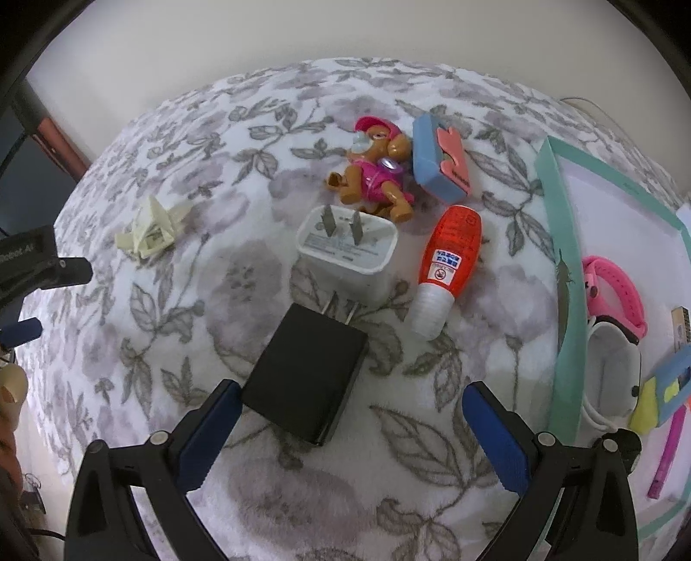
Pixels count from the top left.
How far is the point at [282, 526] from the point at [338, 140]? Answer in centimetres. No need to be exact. ~27 cm
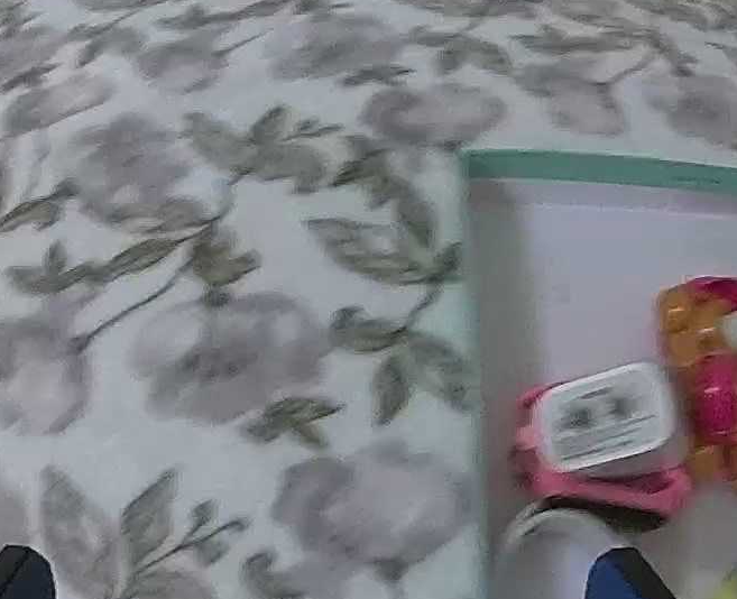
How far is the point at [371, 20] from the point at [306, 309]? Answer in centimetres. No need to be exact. ~20 cm
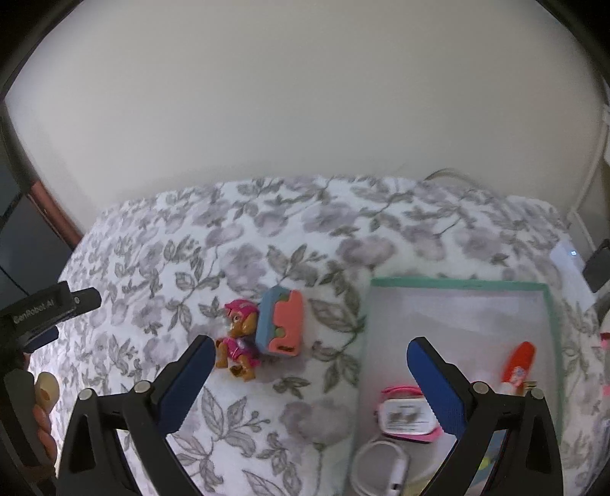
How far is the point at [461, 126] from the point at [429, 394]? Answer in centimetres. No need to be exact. ~39 cm
